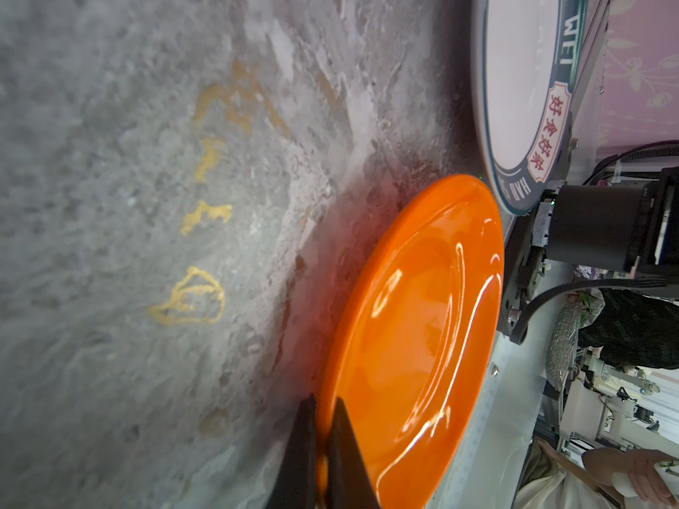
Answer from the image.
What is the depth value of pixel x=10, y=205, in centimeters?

The depth is 4.2 cm.

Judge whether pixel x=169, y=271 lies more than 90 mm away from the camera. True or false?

False

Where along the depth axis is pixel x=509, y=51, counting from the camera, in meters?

It's about 0.161 m away.

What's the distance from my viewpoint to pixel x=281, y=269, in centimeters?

It's 8.2 cm away.

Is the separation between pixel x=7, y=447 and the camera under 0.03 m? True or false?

False

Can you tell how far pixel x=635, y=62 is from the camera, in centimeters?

Estimated at 40.7 cm.

